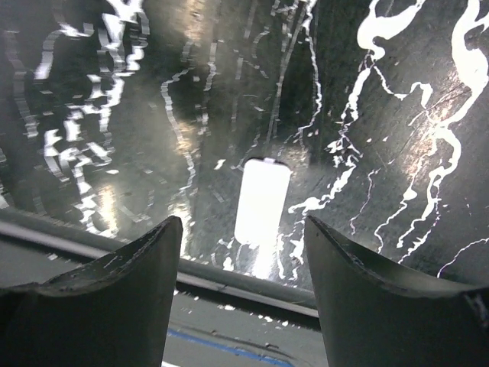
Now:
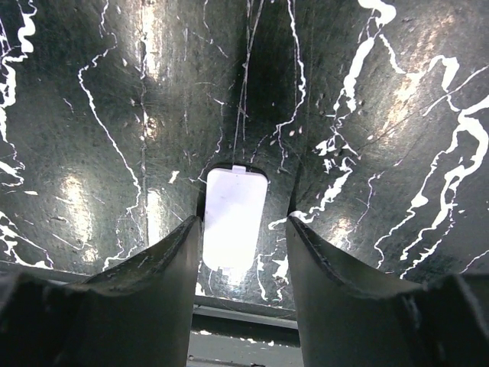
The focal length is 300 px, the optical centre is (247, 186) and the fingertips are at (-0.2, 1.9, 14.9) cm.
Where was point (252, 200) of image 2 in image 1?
[276, 187]
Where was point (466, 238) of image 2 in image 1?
[451, 230]
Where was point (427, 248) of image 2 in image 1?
[419, 238]
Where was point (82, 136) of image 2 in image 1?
[159, 129]
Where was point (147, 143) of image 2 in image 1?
[203, 137]
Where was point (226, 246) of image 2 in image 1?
[254, 223]
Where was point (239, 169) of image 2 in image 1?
[269, 160]
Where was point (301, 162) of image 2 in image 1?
[316, 157]
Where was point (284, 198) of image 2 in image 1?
[302, 186]
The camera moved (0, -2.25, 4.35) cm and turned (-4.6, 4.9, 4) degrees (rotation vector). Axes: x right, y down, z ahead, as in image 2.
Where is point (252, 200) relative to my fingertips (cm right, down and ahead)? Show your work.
Same point in image 1: (276, 187)
Lens distortion: small
Corrected for the turn = (276, 187) rotated by (4.6, -4.9, -4) degrees = (249, 162)
Shift in y = 162 - 200 = -38 px
Pixels from centre = 162 - 186 = -24 px
Depth = (focal length * move down - pixels from centre * move ahead) / shift = (300 * (-2.25) - (-24) * 4.35) / (-38) = (-675 - (-104.4)) / (-38) = -570.6 / (-38) = 15.0 cm
Right of the camera = (x - centre x) * depth / focal length = (252 - 247) * 15.0 / 300 = 0.2 cm
Down from the camera = (y - centre y) * depth / focal length = (200 - 186) * 15.0 / 300 = 0.7 cm
Offset = (right, down, depth) - fingertips = (0.2, 0.7, 15.0) - (-0.2, 1.9, 14.9) = (0.4, -1.2, 0.1) cm
Between the fingers? maybe
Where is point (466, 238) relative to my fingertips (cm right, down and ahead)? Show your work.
Same point in image 1: (451, 230)
Lens distortion: small
Corrected for the turn = (451, 230) rotated by (4.6, -4.9, -4) degrees = (416, 191)
Shift in x = 416 - 466 = -50 px
Pixels from centre = 416 - 247 = 169 px
Depth = (focal length * move right - pixels from centre * move ahead) / shift = (300 * 0 - 169 * 4.35) / (-50) = (0 - 735.15) / (-50) = -735.15 / (-50) = 14.7 cm
Right of the camera: about 10.9 cm
Down from the camera: about 2.6 cm
Offset = (right, down, depth) - fingertips = (10.9, 2.6, 14.7) - (-0.2, 1.9, 14.9) = (11.1, 0.7, -0.2) cm
Between the fingers? no
